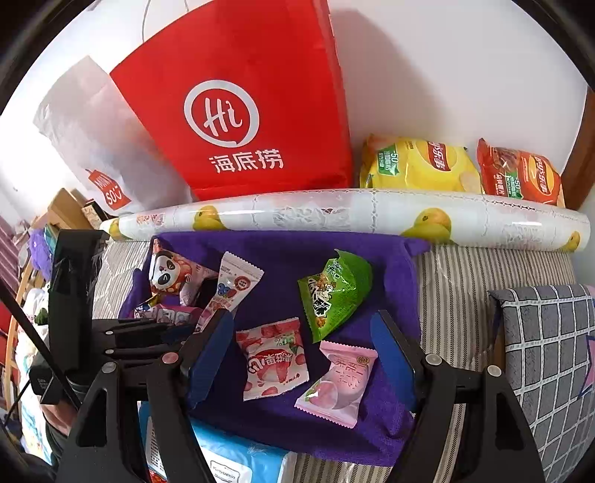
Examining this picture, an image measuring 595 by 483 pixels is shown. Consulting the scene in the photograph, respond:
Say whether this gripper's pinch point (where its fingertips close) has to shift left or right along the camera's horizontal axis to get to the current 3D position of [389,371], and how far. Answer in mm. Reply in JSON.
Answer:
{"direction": "right", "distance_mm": 36}

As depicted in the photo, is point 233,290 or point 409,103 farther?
point 409,103

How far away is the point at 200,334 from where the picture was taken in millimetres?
88

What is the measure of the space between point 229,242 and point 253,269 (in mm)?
92

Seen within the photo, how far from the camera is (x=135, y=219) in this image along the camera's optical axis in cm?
29.6

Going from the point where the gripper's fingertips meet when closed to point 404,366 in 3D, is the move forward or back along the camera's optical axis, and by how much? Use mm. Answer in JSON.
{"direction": "back", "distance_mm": 57}

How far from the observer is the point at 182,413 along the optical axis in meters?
0.048

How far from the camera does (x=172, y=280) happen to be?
21.4cm

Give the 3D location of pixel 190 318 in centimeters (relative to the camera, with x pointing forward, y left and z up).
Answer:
(21.2, 11.6, -6.9)

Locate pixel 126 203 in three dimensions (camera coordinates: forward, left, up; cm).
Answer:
(28.7, 28.7, 8.0)

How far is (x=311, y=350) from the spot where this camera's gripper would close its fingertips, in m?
0.090

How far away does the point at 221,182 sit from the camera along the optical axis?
0.281 m

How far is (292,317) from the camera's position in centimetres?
22.5

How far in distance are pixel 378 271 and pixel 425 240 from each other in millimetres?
58

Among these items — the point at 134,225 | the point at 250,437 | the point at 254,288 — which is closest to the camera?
the point at 250,437

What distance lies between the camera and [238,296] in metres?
0.184

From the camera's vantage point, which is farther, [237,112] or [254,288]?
[254,288]

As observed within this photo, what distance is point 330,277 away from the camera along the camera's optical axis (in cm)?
19.4

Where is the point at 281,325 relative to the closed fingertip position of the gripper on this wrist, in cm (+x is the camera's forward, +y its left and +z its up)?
(8.0, 2.1, -3.3)

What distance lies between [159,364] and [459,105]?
398 mm

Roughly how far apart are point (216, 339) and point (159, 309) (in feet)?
0.532

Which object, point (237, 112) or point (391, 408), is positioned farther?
point (237, 112)

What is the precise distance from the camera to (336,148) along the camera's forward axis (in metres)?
0.211

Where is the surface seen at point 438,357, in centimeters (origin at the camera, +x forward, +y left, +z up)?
(6.9, -5.2, -4.0)

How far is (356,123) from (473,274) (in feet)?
0.839

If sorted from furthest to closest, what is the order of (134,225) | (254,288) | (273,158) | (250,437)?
(134,225), (254,288), (273,158), (250,437)

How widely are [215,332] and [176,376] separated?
2.9 cm
